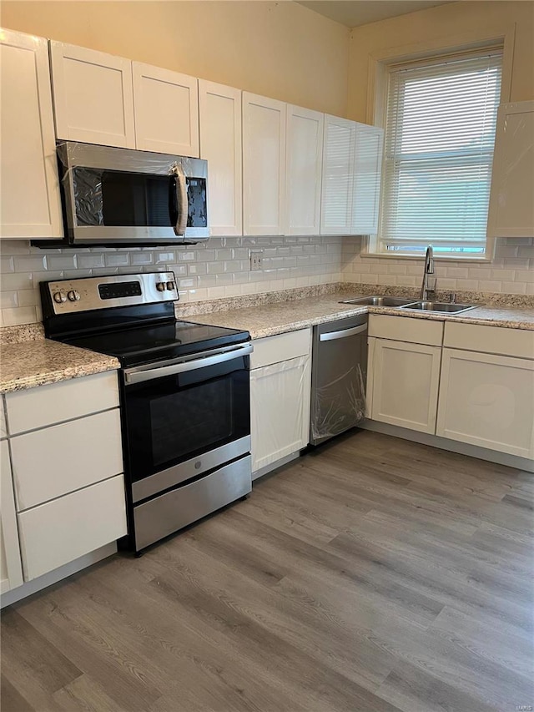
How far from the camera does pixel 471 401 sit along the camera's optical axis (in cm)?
334

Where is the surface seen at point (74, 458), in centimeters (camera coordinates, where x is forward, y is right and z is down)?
(211, -75, 40)

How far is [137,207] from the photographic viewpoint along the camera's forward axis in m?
2.41

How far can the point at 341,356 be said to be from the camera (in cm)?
351

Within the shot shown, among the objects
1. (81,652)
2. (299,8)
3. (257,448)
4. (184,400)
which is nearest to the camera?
(81,652)

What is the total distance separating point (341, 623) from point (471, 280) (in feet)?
8.80

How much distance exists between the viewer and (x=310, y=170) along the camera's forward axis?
3482 mm

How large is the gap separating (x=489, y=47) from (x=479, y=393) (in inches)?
92.2

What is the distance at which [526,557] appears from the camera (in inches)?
95.8

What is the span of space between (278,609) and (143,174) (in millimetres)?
1925

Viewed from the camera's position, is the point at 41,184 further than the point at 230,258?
No

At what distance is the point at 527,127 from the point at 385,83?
132 centimetres

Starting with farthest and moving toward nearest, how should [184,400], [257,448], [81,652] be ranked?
[257,448], [184,400], [81,652]

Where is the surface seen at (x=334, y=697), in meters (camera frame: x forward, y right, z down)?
(1.70, 0.21, 1.08)

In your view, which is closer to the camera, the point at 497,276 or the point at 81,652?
the point at 81,652

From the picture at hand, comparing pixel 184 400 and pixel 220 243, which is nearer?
pixel 184 400

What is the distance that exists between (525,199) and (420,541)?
2.16 m

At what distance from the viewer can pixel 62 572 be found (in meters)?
2.26

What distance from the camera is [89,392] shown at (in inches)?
83.3

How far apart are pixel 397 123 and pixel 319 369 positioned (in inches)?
84.9

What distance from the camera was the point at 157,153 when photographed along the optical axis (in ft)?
8.18

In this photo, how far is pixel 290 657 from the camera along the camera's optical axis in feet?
6.13

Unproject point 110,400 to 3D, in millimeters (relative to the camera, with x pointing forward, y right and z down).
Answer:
(2195, -637, 180)
